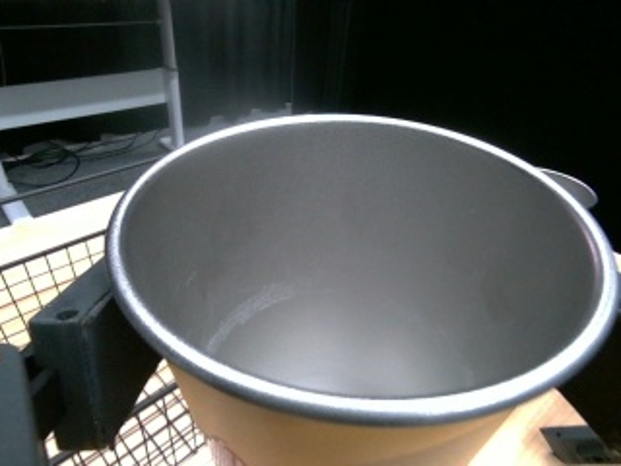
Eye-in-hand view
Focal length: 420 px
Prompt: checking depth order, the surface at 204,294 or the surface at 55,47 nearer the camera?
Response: The surface at 204,294

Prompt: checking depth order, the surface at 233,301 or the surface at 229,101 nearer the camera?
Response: The surface at 233,301

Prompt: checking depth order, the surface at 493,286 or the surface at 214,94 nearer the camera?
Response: The surface at 493,286

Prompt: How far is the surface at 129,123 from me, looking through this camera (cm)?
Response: 214 cm

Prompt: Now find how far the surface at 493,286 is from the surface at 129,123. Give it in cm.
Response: 234 cm

